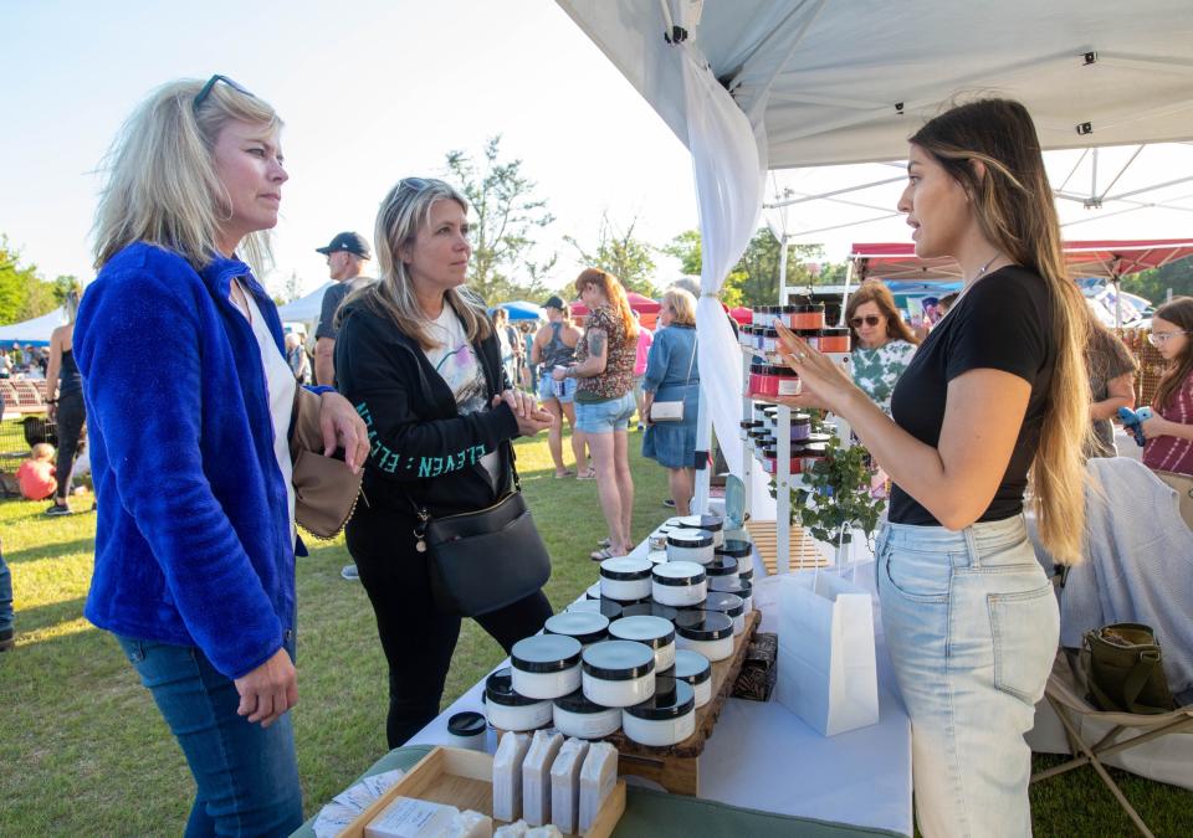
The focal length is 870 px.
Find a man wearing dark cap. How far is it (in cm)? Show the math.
Pixel: (346, 283)
Endpoints: (318, 382), (352, 232)
Apparent span = sqrt((352 - 318)**2 + (382 - 232)**2) = 154 px
True span ~ 68.7 cm
Distance = focal length * true span / apparent span = 870 * 68.7 / 154 = 388.1 cm
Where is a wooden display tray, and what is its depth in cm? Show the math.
Pixel: (690, 750)
Endpoints: (648, 777), (759, 611)
Apparent span = sqrt((759 - 648)**2 + (777 - 611)**2) = 200 px
True span ~ 25.8 cm
Distance = focal length * true span / apparent span = 870 * 25.8 / 200 = 112.2 cm
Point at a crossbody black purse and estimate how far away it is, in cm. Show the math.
Pixel: (484, 555)
Endpoints: (430, 574), (539, 535)
Apparent span = sqrt((539 - 430)**2 + (574 - 535)**2) = 116 px
True span ~ 23.2 cm
Distance = focal length * true span / apparent span = 870 * 23.2 / 116 = 174.0 cm
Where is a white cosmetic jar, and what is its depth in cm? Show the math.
Pixel: (662, 715)
Endpoints: (629, 738), (694, 693)
Apparent span = sqrt((694 - 629)**2 + (738 - 693)**2) = 79 px
True span ~ 10.0 cm
Distance = focal length * true span / apparent span = 870 * 10.0 / 79 = 110.1 cm
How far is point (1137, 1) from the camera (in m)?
2.58
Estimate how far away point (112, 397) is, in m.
1.06
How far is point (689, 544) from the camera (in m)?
1.54
